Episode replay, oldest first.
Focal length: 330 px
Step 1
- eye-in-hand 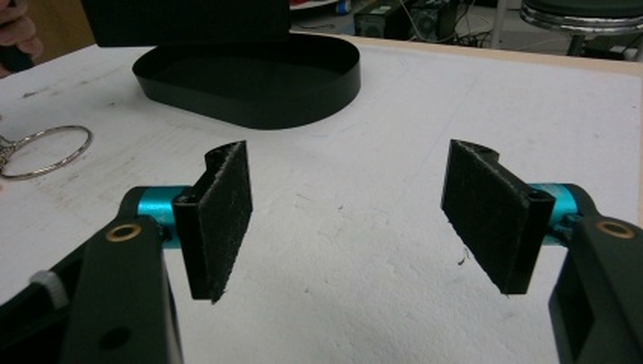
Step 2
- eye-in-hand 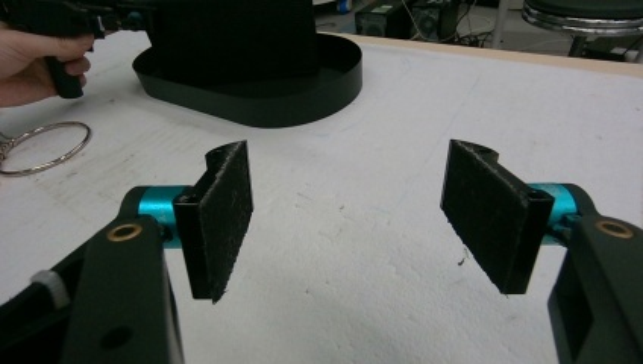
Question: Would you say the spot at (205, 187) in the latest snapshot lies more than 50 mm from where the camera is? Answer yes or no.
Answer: yes

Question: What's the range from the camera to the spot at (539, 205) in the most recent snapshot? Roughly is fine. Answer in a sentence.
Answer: It's roughly 73 mm from the lens.

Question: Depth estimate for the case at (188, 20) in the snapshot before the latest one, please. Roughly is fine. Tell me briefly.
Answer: 361 mm or so.

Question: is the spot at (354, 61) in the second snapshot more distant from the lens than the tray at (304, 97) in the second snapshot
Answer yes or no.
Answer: yes

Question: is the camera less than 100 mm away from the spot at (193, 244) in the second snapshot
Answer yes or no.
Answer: yes

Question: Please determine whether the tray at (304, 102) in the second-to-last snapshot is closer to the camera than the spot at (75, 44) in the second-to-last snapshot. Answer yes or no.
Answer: yes

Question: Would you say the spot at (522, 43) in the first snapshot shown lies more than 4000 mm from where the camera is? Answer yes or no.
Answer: no

